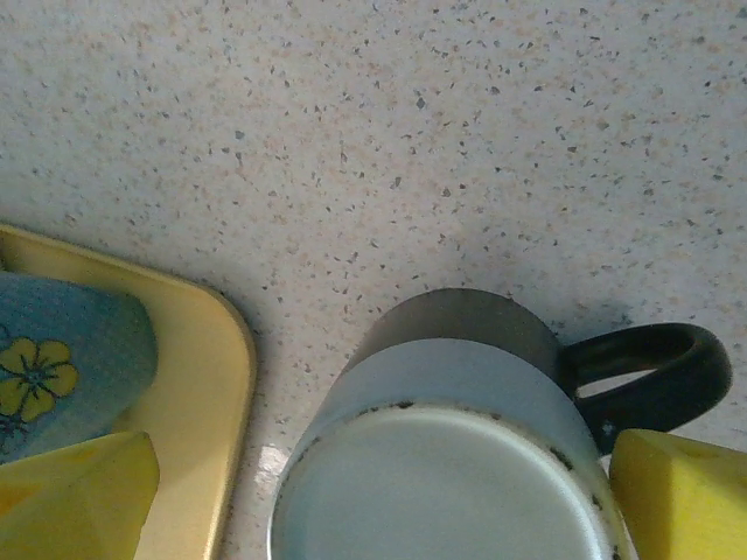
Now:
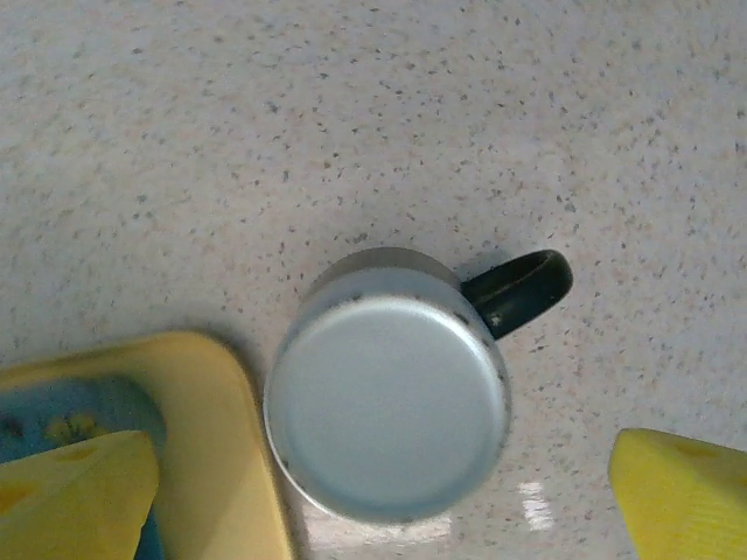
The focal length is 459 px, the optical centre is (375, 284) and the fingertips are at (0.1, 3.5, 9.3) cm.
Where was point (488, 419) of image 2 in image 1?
out of view
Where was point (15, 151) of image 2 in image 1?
[145, 29]
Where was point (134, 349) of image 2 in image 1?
[161, 284]
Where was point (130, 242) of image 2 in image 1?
[208, 173]
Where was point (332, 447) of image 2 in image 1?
out of view
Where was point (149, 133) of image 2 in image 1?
[278, 69]
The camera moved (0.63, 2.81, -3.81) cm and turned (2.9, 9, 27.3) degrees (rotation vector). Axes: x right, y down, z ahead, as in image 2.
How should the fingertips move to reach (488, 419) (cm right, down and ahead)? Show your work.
In image 1: out of view, so can't triangulate
Estimated depth ~ 12.3 cm
Right of the camera = (x - centre x) * depth / focal length = (488 - 375) * 12.3 / 459 = 3.0 cm
Down from the camera = (y - centre y) * depth / focal length = (419 - 284) * 12.3 / 459 = 3.6 cm
Offset = (right, down, depth) - fingertips = (3.0, 3.6, 12.3) - (0.1, 3.5, 9.3) = (2.9, 0.1, 3.0) cm
Between the fingers? no
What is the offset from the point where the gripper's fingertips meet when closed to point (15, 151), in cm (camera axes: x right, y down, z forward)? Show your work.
In image 1: (145, 29)
Lens distortion: small
Without the rotation = (145, 29) rotated by (-2.9, -9, -27.3) degrees = (-45, 193)
Disparity in x = -45 - 15 = -60 px
Pixels from centre = -45 - 375 = -420 px
Depth = (focal length * move right - pixels from centre * move ahead) / disparity = (459 * 0.63 - (-420) * (-3.81)) / (-60) = (289.17 - 1600.2) / (-60) = -1311.03 / (-60) = 21.9 cm
Right of the camera ~ -17.4 cm
Down from the camera ~ -6.4 cm
Offset = (right, down, depth) - fingertips = (-17.4, -6.4, 21.9) - (0.1, 3.5, 9.3) = (-17.5, -9.9, 12.6) cm
Between the fingers? no
